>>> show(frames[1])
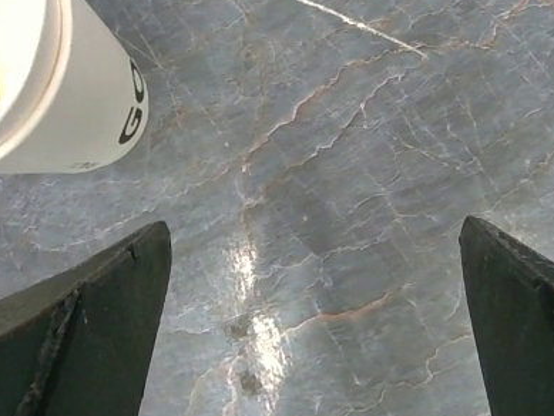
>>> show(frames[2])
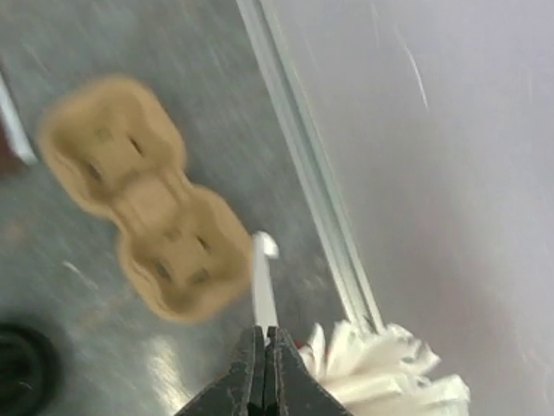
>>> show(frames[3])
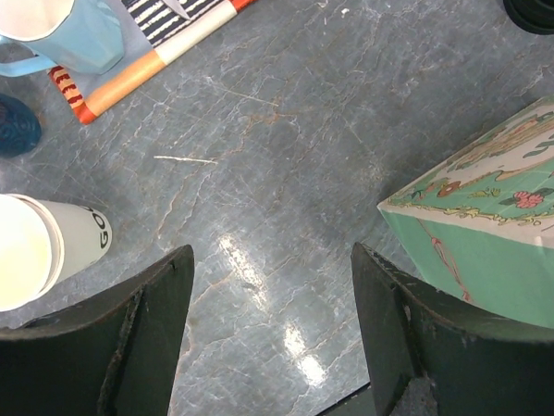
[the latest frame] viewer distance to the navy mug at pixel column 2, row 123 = 329 mm.
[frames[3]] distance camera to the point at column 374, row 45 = 384 mm.
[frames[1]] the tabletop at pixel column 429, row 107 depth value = 259 mm.
